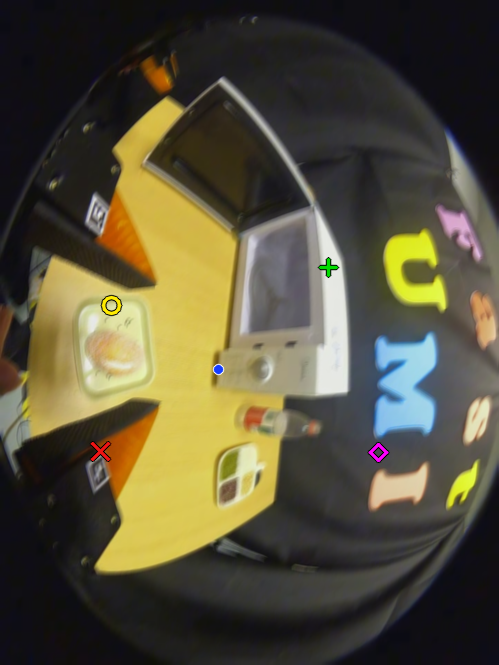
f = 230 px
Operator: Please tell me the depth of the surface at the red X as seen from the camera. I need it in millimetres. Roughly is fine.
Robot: approx. 62 mm
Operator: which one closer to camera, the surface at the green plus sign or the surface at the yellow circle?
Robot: the surface at the yellow circle
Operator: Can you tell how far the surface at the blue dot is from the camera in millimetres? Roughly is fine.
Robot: approx. 481 mm
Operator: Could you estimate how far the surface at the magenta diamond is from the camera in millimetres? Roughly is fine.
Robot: approx. 514 mm
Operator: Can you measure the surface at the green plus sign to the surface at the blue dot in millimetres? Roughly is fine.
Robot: approx. 365 mm
